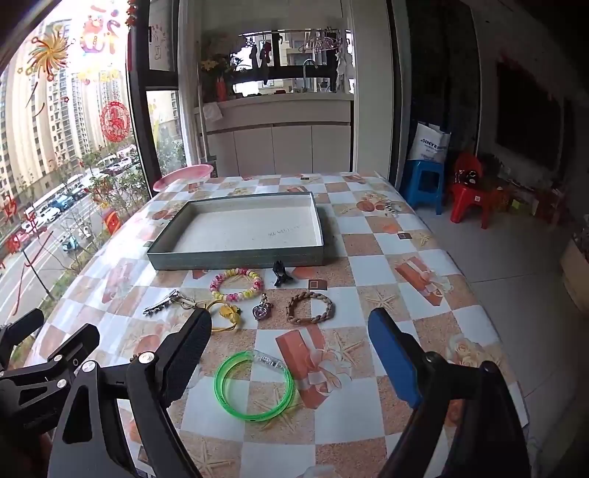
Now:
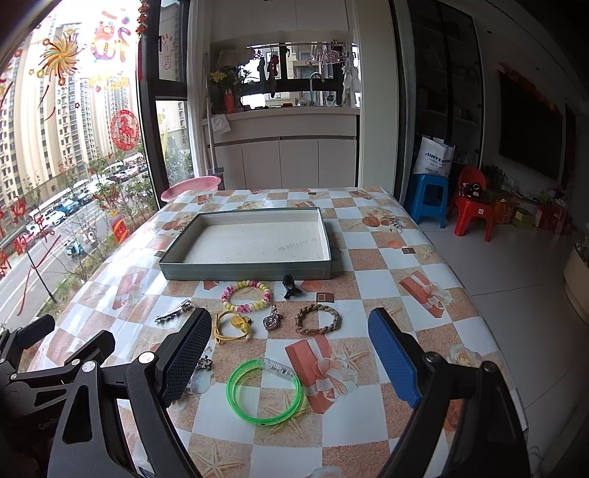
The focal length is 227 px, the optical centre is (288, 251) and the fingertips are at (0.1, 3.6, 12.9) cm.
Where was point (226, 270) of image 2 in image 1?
[215, 258]
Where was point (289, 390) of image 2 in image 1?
[280, 384]
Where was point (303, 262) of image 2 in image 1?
[294, 248]
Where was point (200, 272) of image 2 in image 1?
[189, 261]
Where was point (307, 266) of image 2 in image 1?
[298, 251]
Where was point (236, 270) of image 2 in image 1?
[225, 258]
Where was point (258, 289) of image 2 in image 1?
[247, 277]
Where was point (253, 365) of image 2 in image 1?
[242, 357]
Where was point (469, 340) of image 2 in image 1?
[469, 329]
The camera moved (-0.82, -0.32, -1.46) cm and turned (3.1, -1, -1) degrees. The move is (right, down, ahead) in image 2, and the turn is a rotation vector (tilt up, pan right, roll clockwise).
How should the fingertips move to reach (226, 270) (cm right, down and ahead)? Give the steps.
In image 1: (215, 258)
Lens distortion: small
Without the rotation = (215, 258) rotated by (-3.1, 1, 1) degrees = (219, 269)
Parallax in x = 219 - 226 = -7 px, too small to triangulate
Depth ~ 34.4 cm
Right of the camera ~ -9.7 cm
Down from the camera ~ 3.0 cm
From the fingertips = (right, down, depth) - fingertips = (-9.7, 3.0, 34.4) - (0.1, 3.6, 12.9) = (-9.8, -0.6, 21.5) cm
Between the fingers? no
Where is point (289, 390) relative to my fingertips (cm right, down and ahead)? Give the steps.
In image 1: (280, 384)
Lens distortion: too large to triangulate
Depth ~ 20.3 cm
Right of the camera ~ 0.1 cm
Down from the camera ~ 14.5 cm
From the fingertips = (right, down, depth) - fingertips = (0.1, 14.5, 20.3) - (0.1, 3.6, 12.9) = (0.0, 10.9, 7.4) cm
Between the fingers? no
